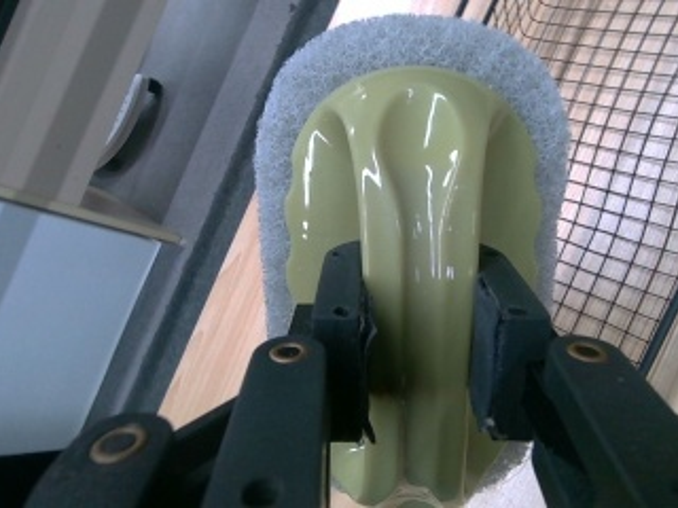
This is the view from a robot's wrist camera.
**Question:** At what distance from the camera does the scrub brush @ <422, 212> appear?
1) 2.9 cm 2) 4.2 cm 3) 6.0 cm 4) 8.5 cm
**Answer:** 4

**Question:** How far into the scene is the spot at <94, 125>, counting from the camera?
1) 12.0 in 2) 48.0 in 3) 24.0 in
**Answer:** 2

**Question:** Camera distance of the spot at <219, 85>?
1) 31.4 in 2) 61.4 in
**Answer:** 2

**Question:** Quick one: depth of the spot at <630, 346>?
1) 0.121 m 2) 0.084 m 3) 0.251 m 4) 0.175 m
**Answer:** 3

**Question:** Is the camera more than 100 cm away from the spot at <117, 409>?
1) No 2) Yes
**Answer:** 2

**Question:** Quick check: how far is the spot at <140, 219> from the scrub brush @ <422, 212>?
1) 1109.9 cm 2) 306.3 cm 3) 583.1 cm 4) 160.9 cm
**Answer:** 4

